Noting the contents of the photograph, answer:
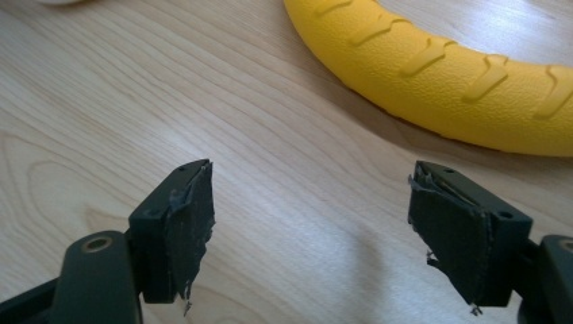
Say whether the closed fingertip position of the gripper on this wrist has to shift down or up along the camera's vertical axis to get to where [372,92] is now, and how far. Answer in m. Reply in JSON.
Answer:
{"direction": "up", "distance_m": 0.043}

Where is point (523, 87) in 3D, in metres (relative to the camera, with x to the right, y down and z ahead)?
(0.110, -0.035, 0.135)

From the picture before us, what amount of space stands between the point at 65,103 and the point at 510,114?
0.760 feet

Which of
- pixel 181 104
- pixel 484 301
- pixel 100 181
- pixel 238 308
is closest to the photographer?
pixel 484 301

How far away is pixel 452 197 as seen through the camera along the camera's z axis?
0.249ft

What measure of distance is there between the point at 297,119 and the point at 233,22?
0.308ft

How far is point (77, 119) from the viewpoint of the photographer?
0.526 ft

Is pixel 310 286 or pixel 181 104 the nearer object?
pixel 310 286

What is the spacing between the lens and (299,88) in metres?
0.173

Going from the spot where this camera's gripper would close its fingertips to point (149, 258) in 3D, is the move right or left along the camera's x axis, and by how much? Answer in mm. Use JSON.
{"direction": "left", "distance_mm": 39}

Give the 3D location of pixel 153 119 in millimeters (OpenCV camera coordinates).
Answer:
(-73, -23, 161)

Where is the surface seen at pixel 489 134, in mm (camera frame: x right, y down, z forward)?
(99, -13, 141)

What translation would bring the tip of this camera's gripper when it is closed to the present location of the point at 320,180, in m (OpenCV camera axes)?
(0.008, 0.003, 0.031)

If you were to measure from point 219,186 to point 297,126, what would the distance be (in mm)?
53

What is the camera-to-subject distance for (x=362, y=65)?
151mm

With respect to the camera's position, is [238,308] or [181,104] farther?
[181,104]

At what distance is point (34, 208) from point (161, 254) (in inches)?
4.48

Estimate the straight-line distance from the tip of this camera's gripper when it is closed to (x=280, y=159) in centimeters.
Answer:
3.9

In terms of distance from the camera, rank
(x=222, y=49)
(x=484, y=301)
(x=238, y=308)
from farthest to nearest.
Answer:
(x=222, y=49)
(x=238, y=308)
(x=484, y=301)

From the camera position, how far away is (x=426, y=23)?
0.671 ft

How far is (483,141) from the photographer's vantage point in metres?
0.145

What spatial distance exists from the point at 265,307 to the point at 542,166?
0.154 metres

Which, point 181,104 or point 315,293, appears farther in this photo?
point 181,104

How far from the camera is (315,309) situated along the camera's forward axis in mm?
116

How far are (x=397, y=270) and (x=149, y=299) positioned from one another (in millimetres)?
98

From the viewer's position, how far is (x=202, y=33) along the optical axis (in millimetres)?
196

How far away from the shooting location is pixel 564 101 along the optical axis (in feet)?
0.432
